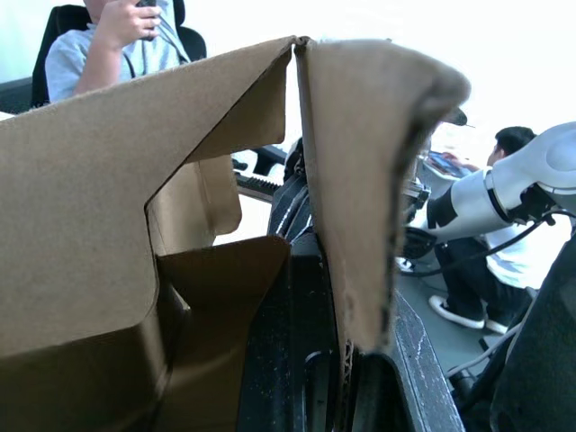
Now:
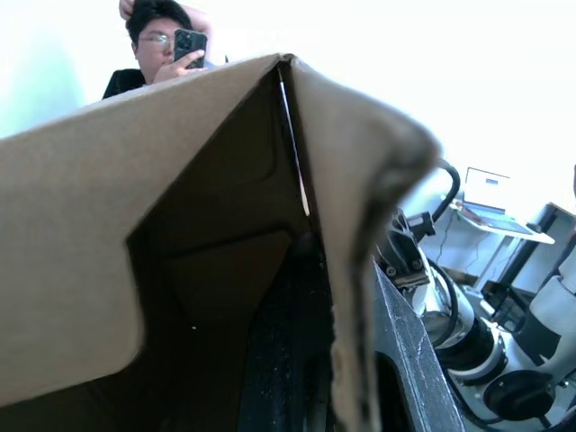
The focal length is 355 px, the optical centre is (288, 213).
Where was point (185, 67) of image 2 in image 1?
[136, 4]
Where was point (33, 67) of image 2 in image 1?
out of view
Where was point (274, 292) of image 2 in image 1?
on the gripper
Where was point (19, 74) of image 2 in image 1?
out of view
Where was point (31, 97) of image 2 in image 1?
out of view
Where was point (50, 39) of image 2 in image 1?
out of view
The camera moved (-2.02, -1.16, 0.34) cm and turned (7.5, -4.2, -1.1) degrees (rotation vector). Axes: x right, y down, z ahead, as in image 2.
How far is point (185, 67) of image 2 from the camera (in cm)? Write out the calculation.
In image 1: (136, 4)
Lens distortion: small
With the camera's turn undone = (136, 4) rotated by (-7.5, 4.2, 1.1) degrees = (178, 65)
Disparity in x = 178 − 185 = -7 px, too small to triangulate
Estimated depth ≈ 82.8 cm
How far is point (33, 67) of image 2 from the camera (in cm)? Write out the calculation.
In image 1: out of view, so can't triangulate
Estimated depth ≈ 83.6 cm
